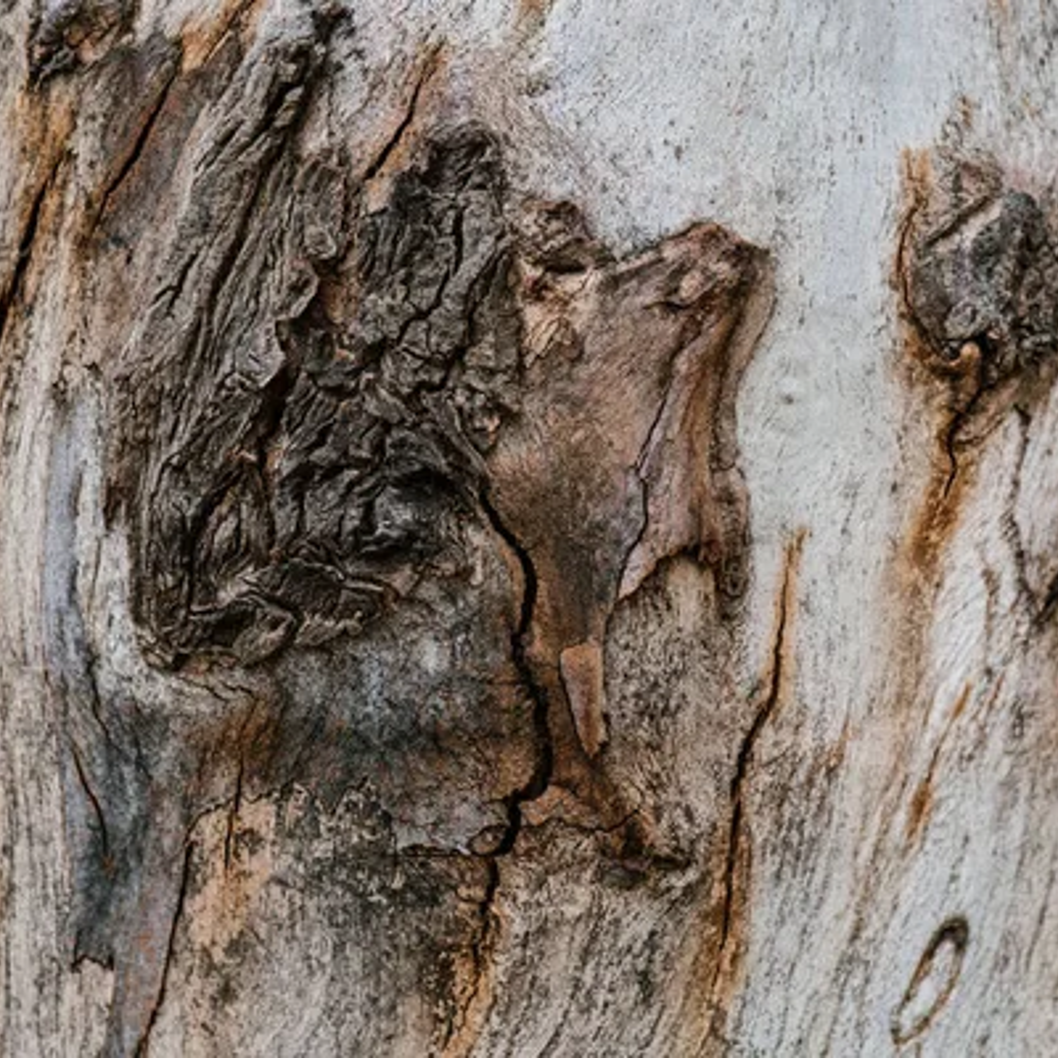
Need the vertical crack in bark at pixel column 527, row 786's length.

13.9 cm

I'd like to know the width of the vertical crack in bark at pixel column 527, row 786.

0.4 cm

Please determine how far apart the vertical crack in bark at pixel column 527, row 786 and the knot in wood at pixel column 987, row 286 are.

17.8 cm

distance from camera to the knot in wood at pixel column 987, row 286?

61.8 cm

